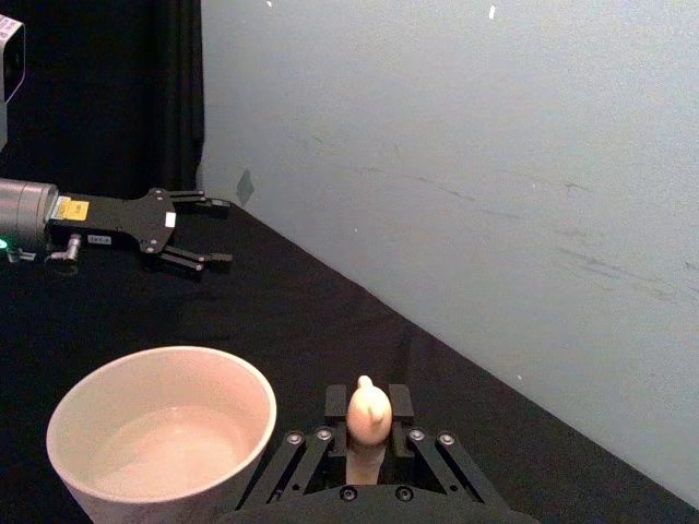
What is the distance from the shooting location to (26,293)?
481 mm

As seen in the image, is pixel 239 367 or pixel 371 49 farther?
pixel 371 49

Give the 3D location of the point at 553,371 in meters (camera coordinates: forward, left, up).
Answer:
(0.431, -0.207, -0.110)

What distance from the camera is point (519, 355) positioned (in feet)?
1.499

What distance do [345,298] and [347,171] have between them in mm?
184

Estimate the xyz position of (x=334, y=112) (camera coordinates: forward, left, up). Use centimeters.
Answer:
(62.1, 1.8, 21.6)

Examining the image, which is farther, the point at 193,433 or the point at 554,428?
the point at 554,428

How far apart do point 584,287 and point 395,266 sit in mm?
240

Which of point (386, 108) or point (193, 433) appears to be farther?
point (386, 108)

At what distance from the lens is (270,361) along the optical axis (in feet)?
1.435

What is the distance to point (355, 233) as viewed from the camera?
63.0 centimetres

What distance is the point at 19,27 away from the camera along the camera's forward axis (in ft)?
0.876

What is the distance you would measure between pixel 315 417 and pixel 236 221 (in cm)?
51.3

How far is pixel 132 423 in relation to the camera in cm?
30.4

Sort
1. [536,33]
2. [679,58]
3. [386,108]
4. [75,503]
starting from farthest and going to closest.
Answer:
[386,108] → [536,33] → [679,58] → [75,503]

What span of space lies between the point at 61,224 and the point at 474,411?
39.9 cm

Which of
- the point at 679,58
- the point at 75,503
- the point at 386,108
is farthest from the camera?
the point at 386,108

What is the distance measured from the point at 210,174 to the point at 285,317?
23.05 inches

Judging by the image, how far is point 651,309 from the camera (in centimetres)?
35.6

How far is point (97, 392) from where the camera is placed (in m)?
0.283

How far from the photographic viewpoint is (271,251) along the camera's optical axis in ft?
2.292

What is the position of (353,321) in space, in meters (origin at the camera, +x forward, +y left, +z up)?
(0.532, -0.007, -0.073)
